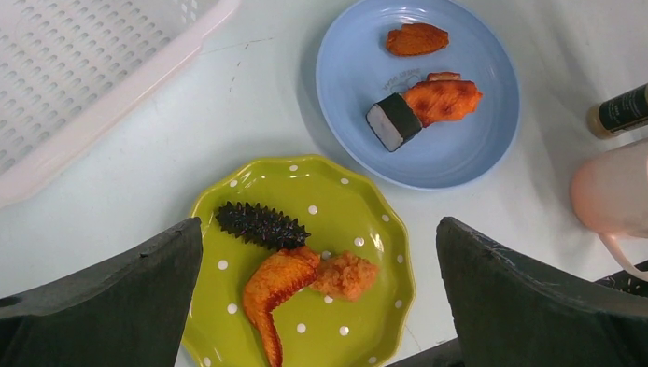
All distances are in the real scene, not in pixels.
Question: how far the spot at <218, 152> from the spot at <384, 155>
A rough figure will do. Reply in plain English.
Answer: Close to 6 in.

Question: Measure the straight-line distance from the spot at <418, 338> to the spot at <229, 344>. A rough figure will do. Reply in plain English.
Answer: Around 6 in.

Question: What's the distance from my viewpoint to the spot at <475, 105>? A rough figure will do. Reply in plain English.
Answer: Somewhere near 14 in.

